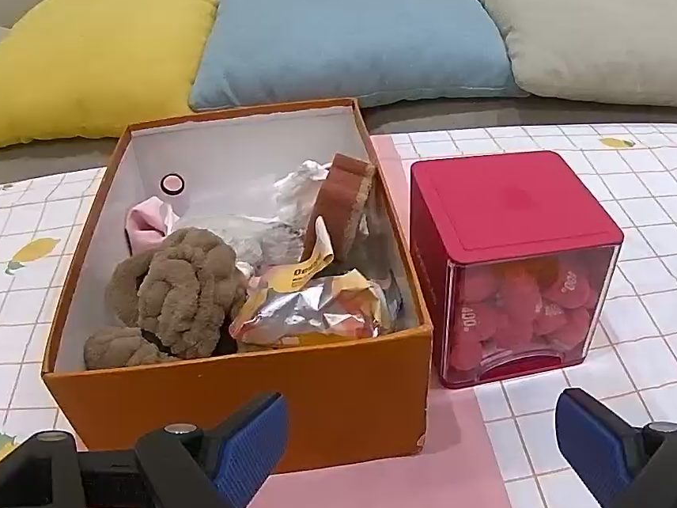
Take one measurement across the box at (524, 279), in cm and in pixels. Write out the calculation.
True span ≈ 16.2 cm
Endpoints: (499, 154), (542, 370)
Apparent span = √((542 - 499)² + (370 - 154)²) = 220 px
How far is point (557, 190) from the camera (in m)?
0.400
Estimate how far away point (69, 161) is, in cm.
65.7
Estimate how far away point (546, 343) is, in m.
0.412
